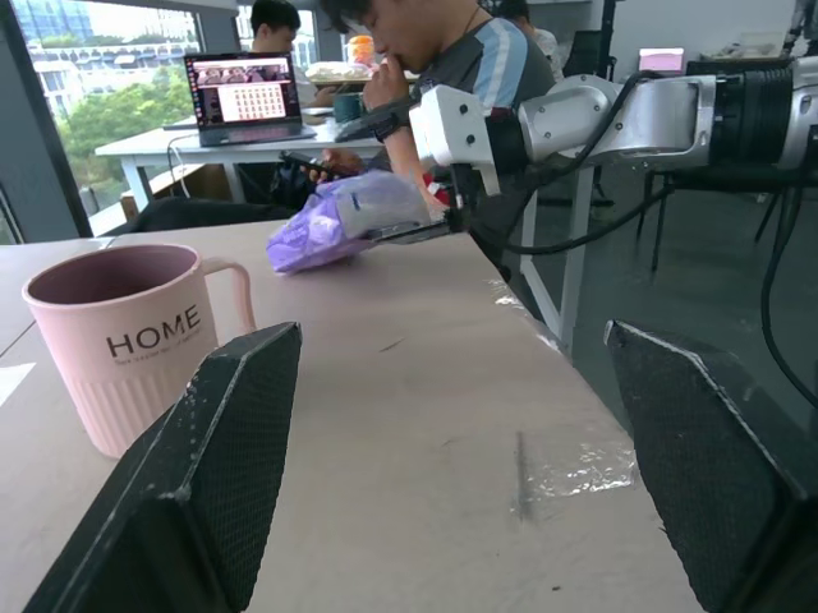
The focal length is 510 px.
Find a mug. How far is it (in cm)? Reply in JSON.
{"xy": [123, 313], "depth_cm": 22.6}
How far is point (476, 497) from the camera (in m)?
0.24
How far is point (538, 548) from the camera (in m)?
0.22
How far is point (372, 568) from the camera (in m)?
0.21
